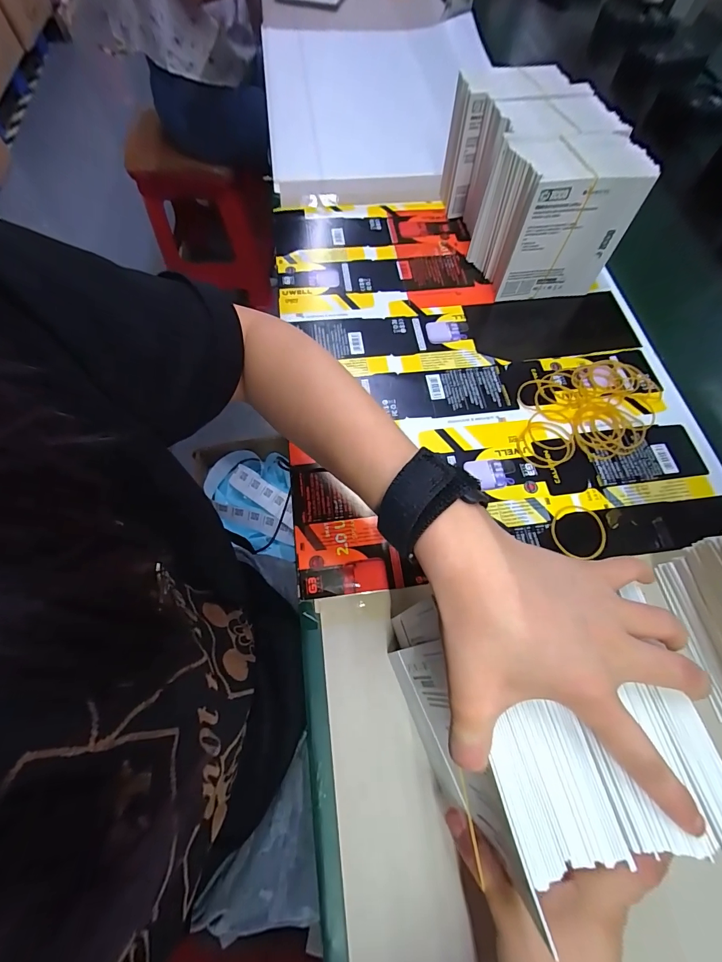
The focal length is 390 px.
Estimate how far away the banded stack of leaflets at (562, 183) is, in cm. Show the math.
Edges: (549, 65), (549, 297)
Actual size ≈ 26.2 cm
Apparent size = 297 − 65 = 232 px
Depth = focal length × actual size / apparent size = 390 × 26.2 / 232 = 44.0 cm
